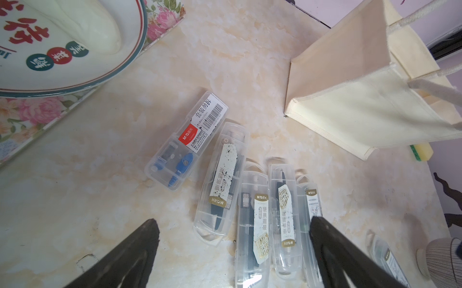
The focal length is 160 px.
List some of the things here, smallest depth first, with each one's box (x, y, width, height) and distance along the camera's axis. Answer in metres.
1. clear plastic pen case: [145, 91, 83, 100]; 0.178 m
2. clear plastic pen case: [194, 122, 56, 124]; 0.181 m
3. clear plastic pen case: [235, 169, 36, 119]; 0.186 m
4. beige canvas bag: [285, 0, 177, 160]; 0.192 m
5. clear plastic pen case: [269, 164, 33, 115]; 0.208 m
6. clear plastic pen case: [296, 175, 28, 113]; 0.242 m
7. clear plastic pen case: [366, 233, 44, 54]; 0.299 m

